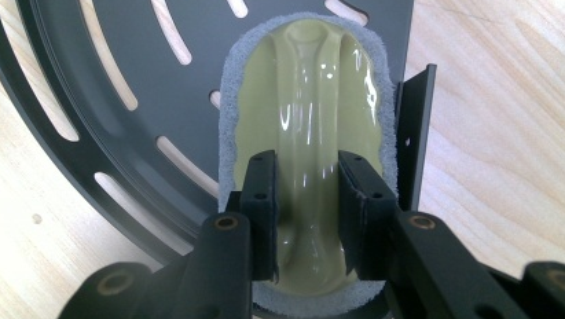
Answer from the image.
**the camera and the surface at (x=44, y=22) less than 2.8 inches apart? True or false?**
false

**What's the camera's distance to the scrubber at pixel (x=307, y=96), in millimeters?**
I'd estimate 93 millimeters.

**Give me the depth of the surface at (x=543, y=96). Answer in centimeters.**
The depth is 15.8 centimeters.

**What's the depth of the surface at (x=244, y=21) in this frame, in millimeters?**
163 millimeters from the camera.

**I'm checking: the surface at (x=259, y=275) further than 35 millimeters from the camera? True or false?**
true

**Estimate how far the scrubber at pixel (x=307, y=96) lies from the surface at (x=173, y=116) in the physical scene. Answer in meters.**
About 0.102 meters.

